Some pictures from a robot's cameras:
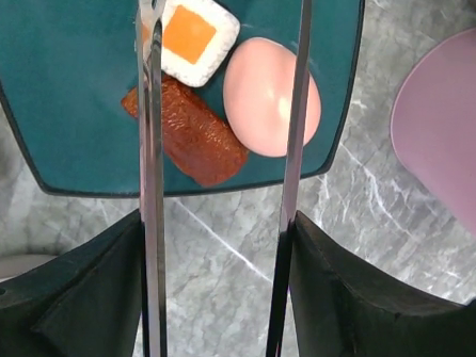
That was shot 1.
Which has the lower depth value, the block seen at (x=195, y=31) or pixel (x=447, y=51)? the block seen at (x=195, y=31)
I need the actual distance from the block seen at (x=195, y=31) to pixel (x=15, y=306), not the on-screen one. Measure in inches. 6.2 inches
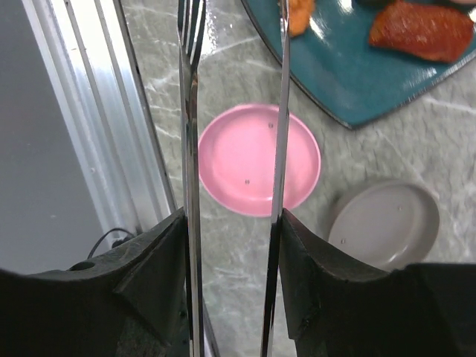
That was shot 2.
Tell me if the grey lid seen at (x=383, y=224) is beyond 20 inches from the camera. no
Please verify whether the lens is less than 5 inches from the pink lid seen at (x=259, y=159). no
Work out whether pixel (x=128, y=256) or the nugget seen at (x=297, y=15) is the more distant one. the nugget seen at (x=297, y=15)
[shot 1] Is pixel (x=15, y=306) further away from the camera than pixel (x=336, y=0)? no
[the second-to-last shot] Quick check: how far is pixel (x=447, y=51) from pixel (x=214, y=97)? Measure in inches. 5.3 inches
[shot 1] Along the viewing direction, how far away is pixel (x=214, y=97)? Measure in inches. 9.0 inches
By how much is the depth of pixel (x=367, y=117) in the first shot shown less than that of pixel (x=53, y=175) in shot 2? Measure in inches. 2.7 inches
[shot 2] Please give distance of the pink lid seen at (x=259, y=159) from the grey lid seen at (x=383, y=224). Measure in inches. 5.5 inches
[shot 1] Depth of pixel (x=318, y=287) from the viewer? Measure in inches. 3.6 inches
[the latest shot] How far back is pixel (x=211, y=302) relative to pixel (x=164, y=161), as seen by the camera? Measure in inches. 2.0 inches
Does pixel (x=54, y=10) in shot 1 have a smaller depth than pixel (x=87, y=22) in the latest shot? yes
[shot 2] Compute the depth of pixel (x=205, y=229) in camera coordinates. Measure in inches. 12.9 inches
